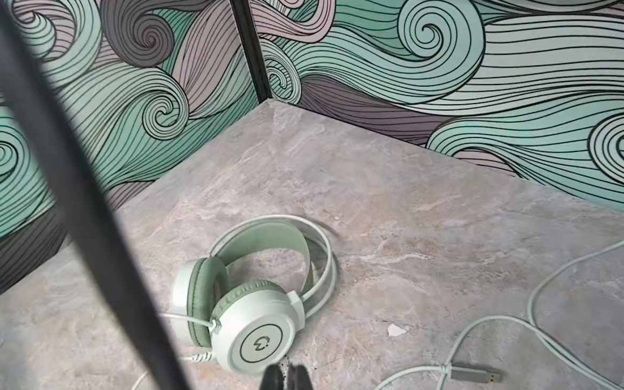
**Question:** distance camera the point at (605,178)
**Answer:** Around 52.4 cm.

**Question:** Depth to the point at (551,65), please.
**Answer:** Around 49.0 cm.

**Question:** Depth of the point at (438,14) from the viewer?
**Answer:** Around 54.6 cm.

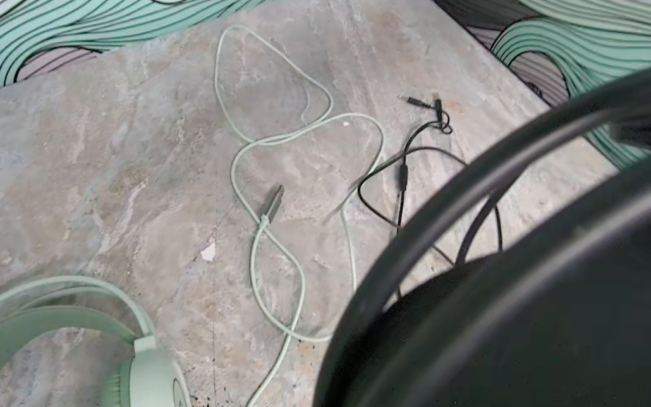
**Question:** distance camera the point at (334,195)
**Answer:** Around 52.2 cm.

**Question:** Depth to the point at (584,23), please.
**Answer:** Around 65.7 cm.

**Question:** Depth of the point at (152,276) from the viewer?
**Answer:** Around 43.3 cm.

